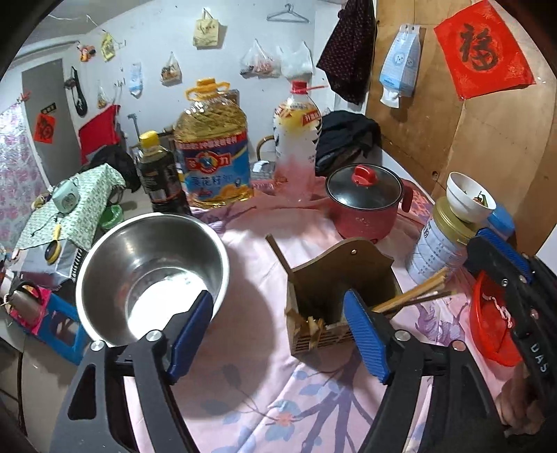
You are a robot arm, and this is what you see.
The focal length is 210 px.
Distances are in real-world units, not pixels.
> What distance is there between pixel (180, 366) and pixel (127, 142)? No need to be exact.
Approx. 2.94 meters
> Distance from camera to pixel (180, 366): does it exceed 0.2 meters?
No
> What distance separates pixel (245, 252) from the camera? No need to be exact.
Approx. 0.46 meters
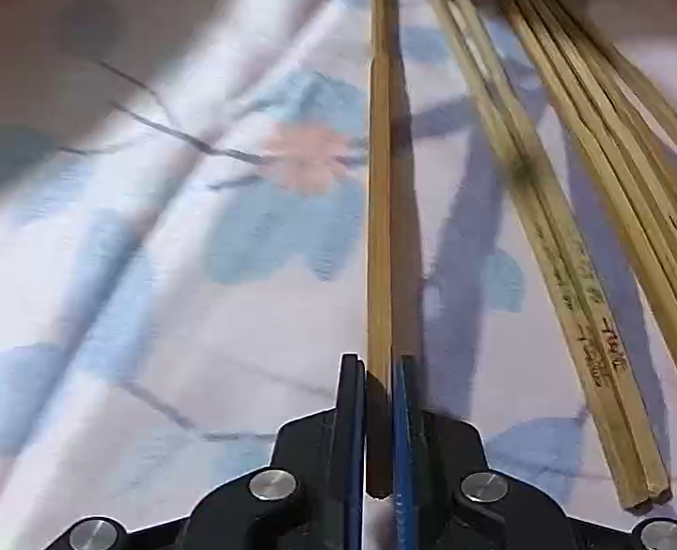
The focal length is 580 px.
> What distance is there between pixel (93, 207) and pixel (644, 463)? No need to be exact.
Approx. 0.17 meters
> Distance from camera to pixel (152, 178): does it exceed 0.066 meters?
Yes
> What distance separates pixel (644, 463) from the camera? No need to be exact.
Approx. 0.13 meters
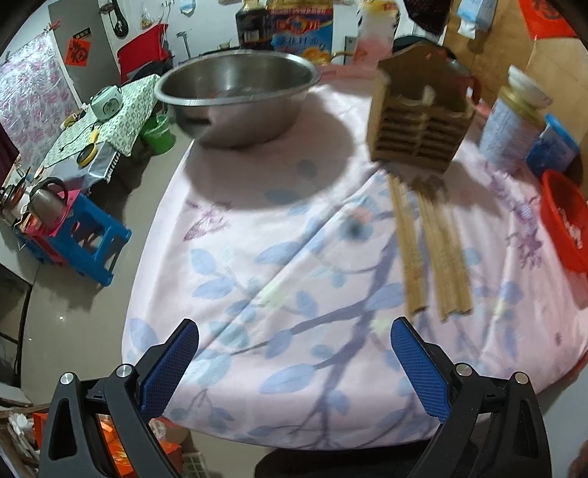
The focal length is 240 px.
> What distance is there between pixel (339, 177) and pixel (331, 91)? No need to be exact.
Approx. 0.30 meters
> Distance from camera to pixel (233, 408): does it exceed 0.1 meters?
Yes
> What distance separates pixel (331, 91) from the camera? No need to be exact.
Approx. 0.48 meters
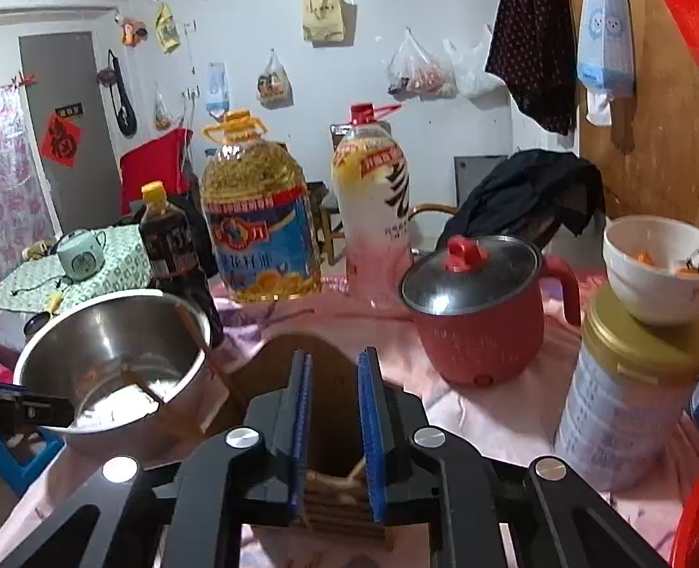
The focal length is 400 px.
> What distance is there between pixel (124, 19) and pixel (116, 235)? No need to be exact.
Approx. 1.85 meters
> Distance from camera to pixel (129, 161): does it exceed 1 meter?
Yes
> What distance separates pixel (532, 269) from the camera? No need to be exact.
Approx. 0.39 meters
